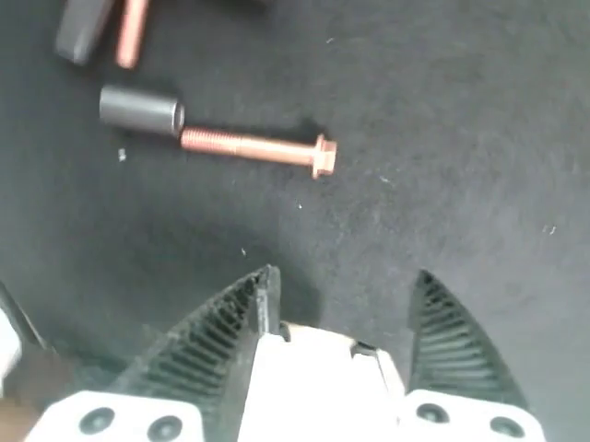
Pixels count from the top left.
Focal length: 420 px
I'm trying to figure out if the point at <258, 267> or the sleeve located at <140, 110> is closer to the camera. Which?
sleeve located at <140, 110>

I'd like the distance from the camera to the point at <86, 362>. In cm, please. A rough figure will do.
26

What is the depth value of the point at <522, 207>, in cm? A rough figure will do.
22

